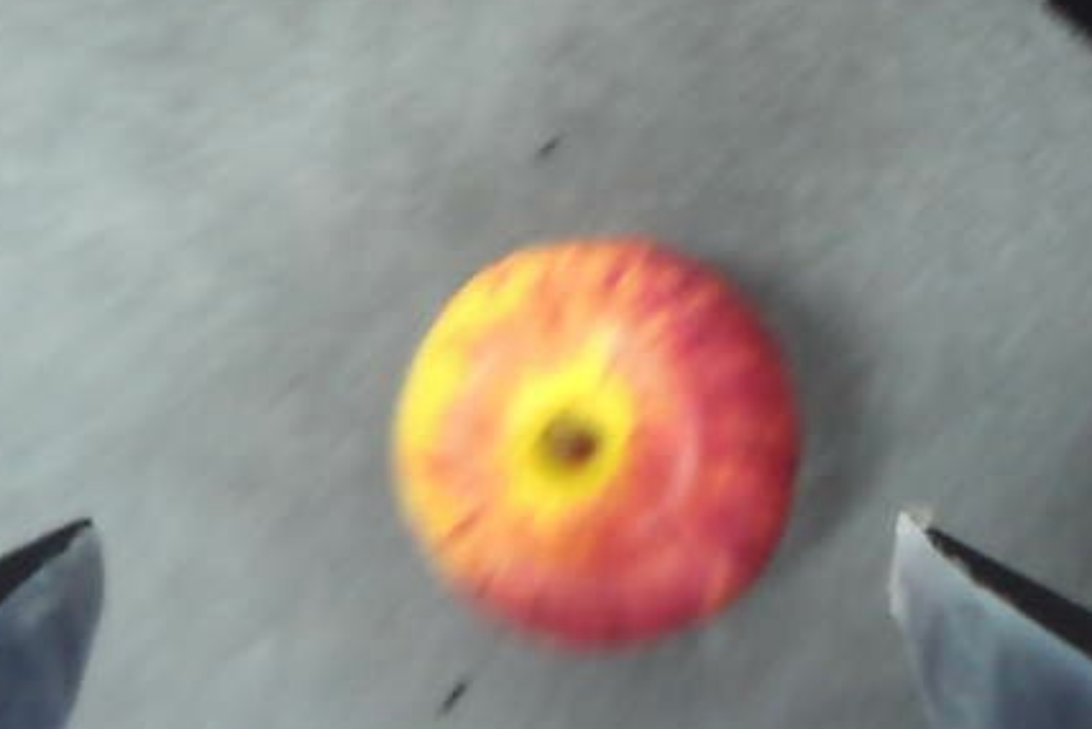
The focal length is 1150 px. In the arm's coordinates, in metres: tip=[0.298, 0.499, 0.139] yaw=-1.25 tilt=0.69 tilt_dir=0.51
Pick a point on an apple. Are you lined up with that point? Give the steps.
Apple: pixel (599, 433)
Where the gripper would land if it went straight down: (564, 593)
Gap right in the picture ~ 0.006 m
Gap up in the picture ~ 0.025 m
Picture right, in the arm's axes = (cos(yaw), sin(yaw)) = (cos(-1.25), sin(-1.25)) = (0.315, -0.949)
Picture up, in the arm's axes = (-sin(yaw), cos(yaw)) = (0.949, 0.315)
Move = gap right * picture right + gap up * picture up = 0.006 * (0.315, -0.949) + 0.025 * (0.949, 0.315) = (0.026, 0.002) m
Goal = tip + move = (0.298, 0.499) + (0.026, 0.002) = (0.324, 0.501) m
Distance to move = sqrt(0.026**2 + 0.002**2) = 0.026 m
Lined up (within 0.02 m)? 0.026 >= 0.02, so no
